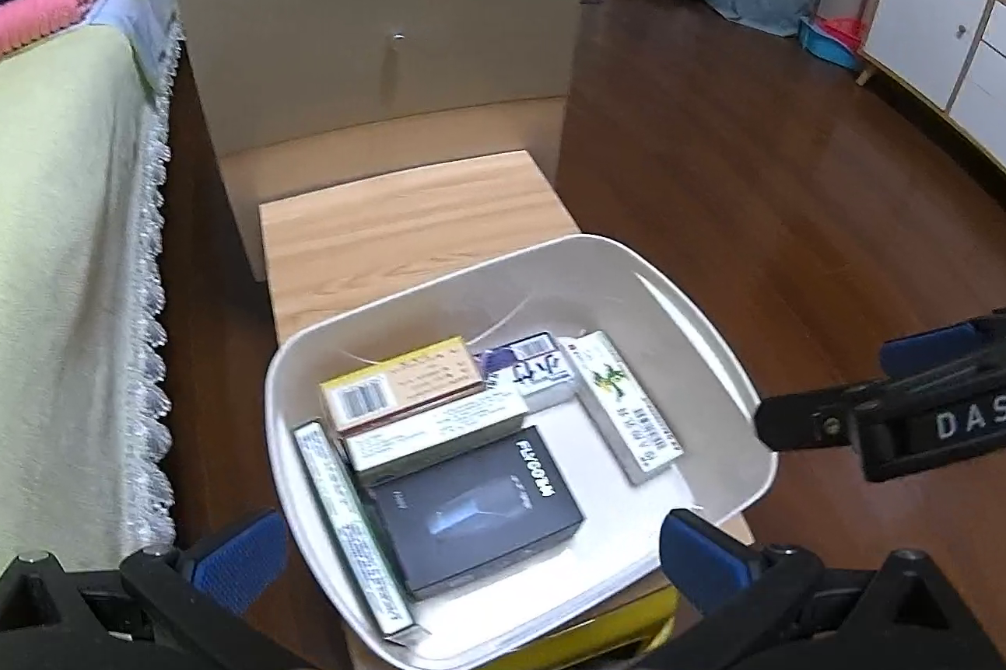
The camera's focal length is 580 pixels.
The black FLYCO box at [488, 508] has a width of 82 mm.
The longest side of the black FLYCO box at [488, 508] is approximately 125 mm.
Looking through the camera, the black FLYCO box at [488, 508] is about 386 mm away.
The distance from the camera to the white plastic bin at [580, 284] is 469 mm.
